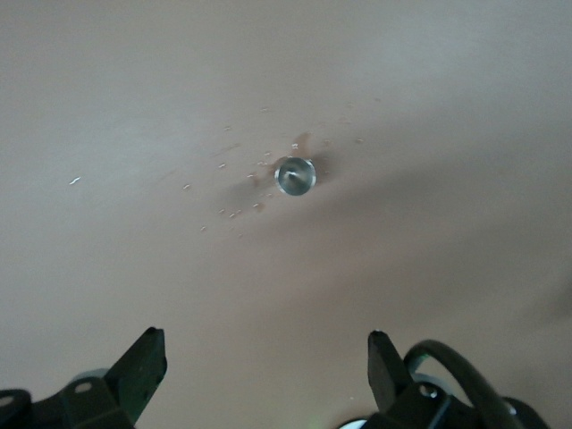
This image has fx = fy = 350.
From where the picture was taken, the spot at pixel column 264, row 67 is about 0.499 metres away.
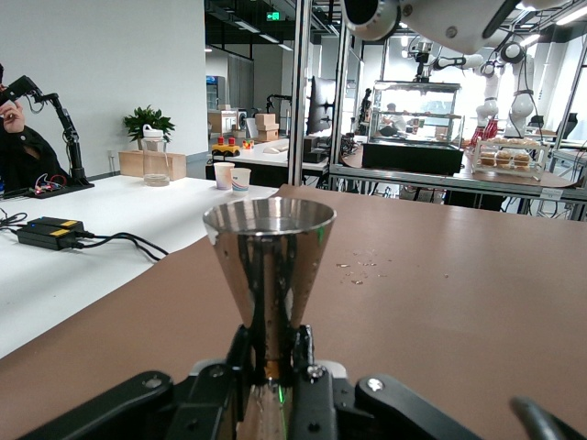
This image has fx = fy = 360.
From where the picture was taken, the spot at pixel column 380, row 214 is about 1.037 metres away.
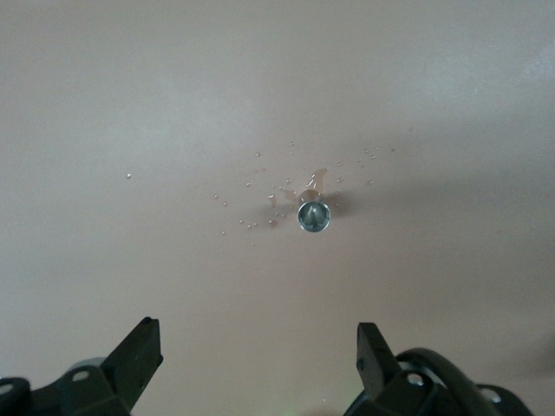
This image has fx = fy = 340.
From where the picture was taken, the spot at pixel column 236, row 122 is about 0.574 metres away.
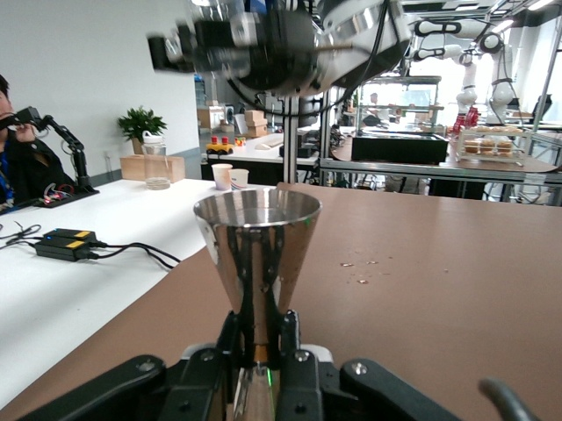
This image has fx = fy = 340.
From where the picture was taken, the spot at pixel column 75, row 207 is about 1.056 metres away.
